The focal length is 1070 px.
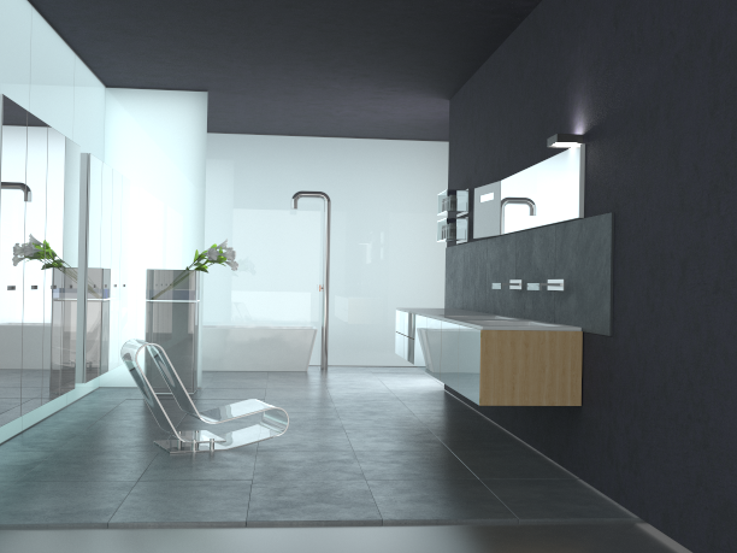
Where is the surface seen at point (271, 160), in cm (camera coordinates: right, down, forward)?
(-158, -189, 1758)

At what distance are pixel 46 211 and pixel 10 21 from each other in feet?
5.46

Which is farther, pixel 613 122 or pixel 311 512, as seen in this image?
pixel 613 122

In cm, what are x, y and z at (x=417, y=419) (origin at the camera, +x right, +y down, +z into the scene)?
(50, 145, 1079)

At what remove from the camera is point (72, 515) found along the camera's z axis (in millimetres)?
6254

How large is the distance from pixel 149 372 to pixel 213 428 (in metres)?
3.08

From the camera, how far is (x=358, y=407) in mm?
11778

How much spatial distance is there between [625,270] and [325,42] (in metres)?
5.19

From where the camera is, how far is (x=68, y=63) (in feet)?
36.9

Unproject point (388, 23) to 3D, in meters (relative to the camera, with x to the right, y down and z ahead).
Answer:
(0.19, -2.35, 9.92)

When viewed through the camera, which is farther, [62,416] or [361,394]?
[361,394]

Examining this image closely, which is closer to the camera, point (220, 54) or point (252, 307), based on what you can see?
point (220, 54)

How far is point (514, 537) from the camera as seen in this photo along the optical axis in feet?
19.2

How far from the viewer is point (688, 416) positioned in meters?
5.54

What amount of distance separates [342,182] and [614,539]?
40.5ft

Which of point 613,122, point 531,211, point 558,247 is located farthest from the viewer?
point 531,211

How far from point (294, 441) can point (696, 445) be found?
4480 mm

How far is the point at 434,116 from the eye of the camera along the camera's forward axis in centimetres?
1528

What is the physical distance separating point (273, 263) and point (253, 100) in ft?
12.6

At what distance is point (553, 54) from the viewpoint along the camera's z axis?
854 cm

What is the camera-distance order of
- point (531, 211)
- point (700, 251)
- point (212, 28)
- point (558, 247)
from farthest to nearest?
point (212, 28) > point (531, 211) > point (558, 247) > point (700, 251)

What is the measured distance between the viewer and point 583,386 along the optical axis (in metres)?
7.50

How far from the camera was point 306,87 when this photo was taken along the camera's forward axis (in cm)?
1329
